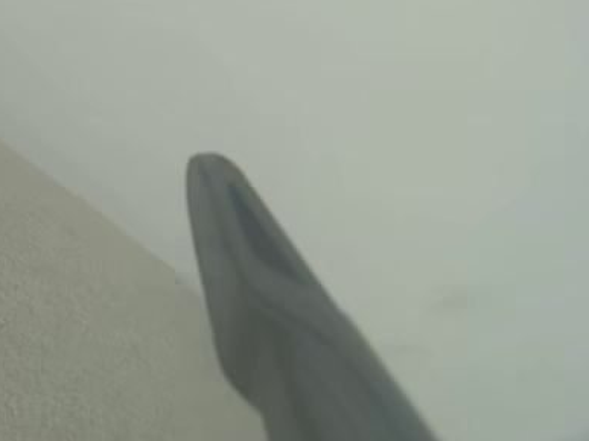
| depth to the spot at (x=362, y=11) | 67.7 centimetres. |
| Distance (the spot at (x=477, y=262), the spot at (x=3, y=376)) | 72.7 centimetres. |
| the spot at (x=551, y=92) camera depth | 81.8 centimetres. |
